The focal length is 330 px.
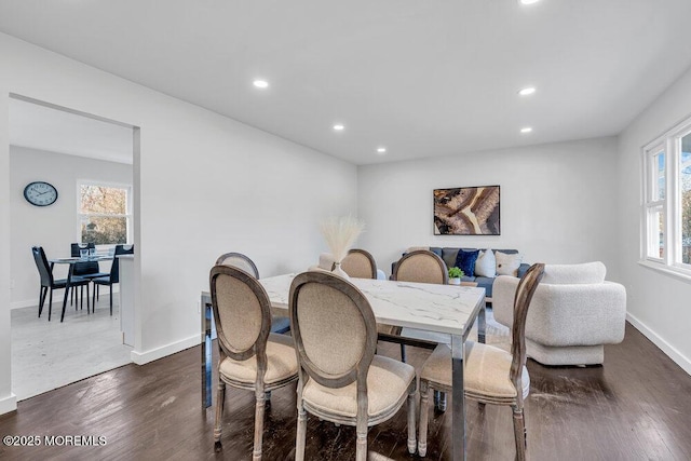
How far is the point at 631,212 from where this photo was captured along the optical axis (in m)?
4.24

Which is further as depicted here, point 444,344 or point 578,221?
point 578,221

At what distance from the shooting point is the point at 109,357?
124 inches

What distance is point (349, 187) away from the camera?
21.6 ft

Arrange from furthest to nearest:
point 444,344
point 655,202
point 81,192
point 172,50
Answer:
point 81,192 > point 655,202 > point 172,50 > point 444,344

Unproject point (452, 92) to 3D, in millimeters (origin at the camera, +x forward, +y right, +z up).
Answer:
(3189, 1032, 1327)

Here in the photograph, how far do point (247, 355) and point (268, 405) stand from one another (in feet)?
2.58

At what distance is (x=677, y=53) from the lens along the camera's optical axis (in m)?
2.49

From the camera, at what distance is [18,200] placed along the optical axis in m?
5.16

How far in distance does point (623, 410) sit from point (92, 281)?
19.8 feet

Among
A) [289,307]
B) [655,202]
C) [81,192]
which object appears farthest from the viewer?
[81,192]

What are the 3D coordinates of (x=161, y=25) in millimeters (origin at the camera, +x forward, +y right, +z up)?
(2152, -1193, 1330)

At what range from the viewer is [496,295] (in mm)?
3420

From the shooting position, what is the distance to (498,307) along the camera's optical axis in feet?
11.1

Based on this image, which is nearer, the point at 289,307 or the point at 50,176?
the point at 289,307

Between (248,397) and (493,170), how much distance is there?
506 cm

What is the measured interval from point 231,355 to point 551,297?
8.39ft

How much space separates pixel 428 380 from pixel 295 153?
4064 mm

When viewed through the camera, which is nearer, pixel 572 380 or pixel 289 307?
pixel 289 307

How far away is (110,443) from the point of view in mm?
1882

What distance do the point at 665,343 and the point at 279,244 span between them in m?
4.36

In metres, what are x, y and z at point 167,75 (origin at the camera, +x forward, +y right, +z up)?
(2.84, -1.52, 1.33)

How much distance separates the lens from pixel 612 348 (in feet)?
10.9
